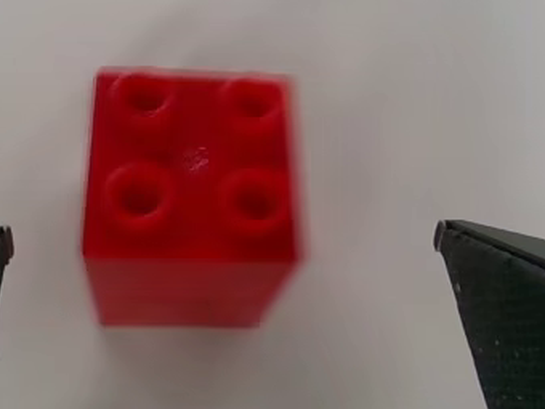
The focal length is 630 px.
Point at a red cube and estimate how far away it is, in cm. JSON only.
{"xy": [193, 230], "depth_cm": 9.9}
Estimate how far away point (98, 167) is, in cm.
10.2
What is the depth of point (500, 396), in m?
0.084
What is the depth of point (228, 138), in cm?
10.7
